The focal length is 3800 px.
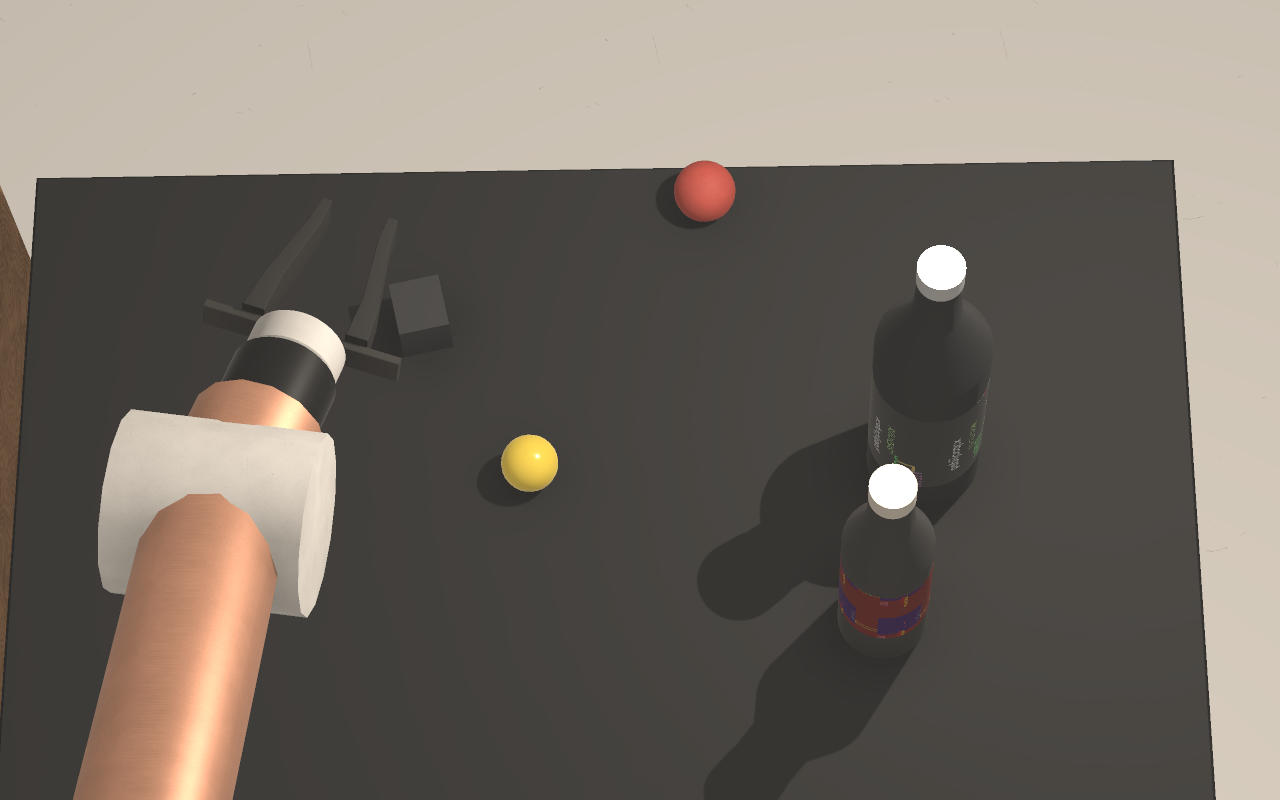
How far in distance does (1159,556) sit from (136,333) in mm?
720

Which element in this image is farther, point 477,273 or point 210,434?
point 477,273

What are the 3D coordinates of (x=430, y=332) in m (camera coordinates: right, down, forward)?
(-0.143, -0.046, 2.597)

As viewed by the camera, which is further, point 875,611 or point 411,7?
point 411,7

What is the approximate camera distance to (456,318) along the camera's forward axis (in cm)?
263.5

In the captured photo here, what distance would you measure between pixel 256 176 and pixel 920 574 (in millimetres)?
594

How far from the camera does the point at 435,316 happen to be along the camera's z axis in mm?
2594

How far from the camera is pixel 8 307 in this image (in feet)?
9.01

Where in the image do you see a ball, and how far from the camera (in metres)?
(529, 463), 2.550 metres

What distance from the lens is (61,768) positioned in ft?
8.24

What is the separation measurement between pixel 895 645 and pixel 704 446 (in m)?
0.20

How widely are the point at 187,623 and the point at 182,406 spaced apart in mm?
563

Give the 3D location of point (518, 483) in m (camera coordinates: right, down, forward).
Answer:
(-0.082, 0.056, 2.557)

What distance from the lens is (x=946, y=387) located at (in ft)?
7.84

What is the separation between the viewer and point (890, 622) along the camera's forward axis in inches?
96.95

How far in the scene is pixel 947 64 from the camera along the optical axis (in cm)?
373.7

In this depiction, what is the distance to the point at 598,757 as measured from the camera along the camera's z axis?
2.50 meters

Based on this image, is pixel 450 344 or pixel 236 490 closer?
pixel 236 490
